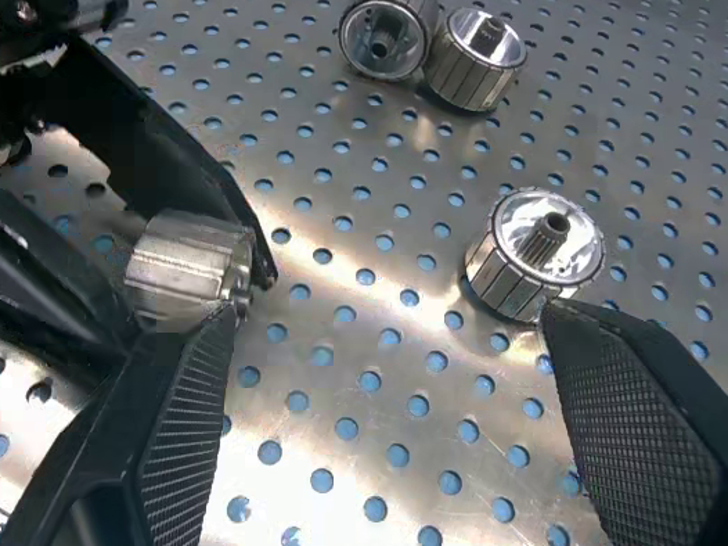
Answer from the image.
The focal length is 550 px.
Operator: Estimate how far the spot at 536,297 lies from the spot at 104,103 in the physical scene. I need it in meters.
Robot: 0.134m
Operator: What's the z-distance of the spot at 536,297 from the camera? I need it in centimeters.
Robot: 16.9cm
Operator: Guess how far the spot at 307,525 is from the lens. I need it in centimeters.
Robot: 13.8cm
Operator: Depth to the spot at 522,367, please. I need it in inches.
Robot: 6.9in
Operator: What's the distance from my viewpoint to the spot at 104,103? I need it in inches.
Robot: 5.3in
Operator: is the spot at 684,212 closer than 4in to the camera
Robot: no
